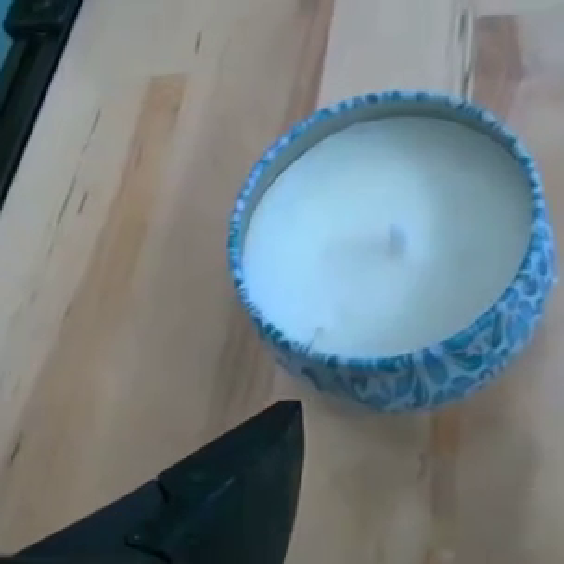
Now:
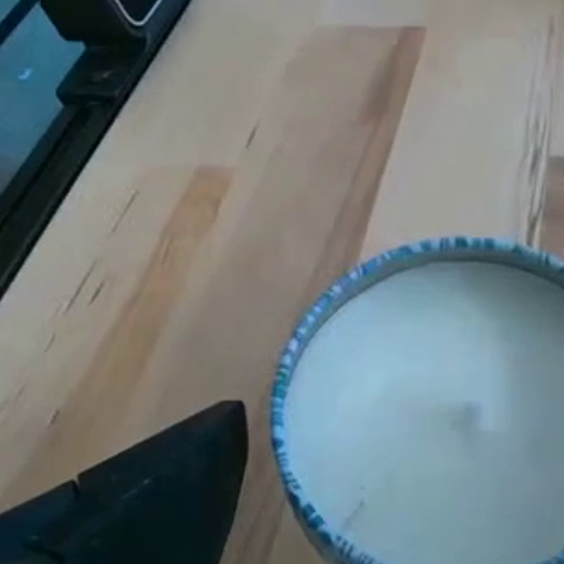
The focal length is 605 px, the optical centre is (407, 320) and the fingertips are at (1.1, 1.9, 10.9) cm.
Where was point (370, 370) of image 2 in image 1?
[317, 219]
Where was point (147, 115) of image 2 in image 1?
[95, 37]
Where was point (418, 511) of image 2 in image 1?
[362, 320]
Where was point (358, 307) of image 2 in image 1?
[300, 167]
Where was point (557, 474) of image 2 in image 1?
[473, 270]
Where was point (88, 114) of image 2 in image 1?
[37, 47]
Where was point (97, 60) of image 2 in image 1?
out of view
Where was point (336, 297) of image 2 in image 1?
[273, 161]
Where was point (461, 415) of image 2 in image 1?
[390, 240]
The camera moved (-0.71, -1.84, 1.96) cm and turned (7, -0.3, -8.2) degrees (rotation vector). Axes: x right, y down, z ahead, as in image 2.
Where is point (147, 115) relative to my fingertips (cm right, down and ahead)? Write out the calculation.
In image 1: (95, 37)
Lens distortion: small, but the parallax is too slight for a reliable depth
Depth by eye ≈ 19.6 cm
Right of the camera = (x − centre x) × depth / focal length = (147 − 407) × 19.6 / 605 = -8.4 cm
Down from the camera = (y − centre y) × depth / focal length = (115 − 320) × 19.6 / 605 = -6.6 cm
Offset = (right, down, depth) − fingertips = (-8.4, -6.6, 19.6) − (1.1, 1.9, 10.9) = (-9.5, -8.5, 8.7) cm
Between the fingers? no
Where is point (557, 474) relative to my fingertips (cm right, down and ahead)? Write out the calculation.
In image 1: (473, 270)
Lens distortion: small
With the camera's turn undone = (473, 270) rotated by (-7, 0.3, 8.2) degrees = (477, 354)
Parallax in y = 354 − 474 = -120 px
Pixels from centre = 354 − 320 = 34 px
Depth = (focal length × move down − pixels from centre × move ahead) / parallax = (605 × (-1.84) − 34 × 1.96) / (-120) = (-1113.2 − 66.64) / (-120) = -1179.84 / (-120) = 9.8 cm
Right of the camera = (x − centre x) × depth / focal length = (557 − 407) × 9.8 / 605 = 2.4 cm
Down from the camera = (y − centre y) × depth / focal length = (474 − 320) × 9.8 / 605 = 2.5 cm
Offset = (right, down, depth) − fingertips = (2.4, 2.5, 9.8) − (1.1, 1.9, 10.9) = (1.3, 0.6, -1.1) cm
Between the fingers? yes
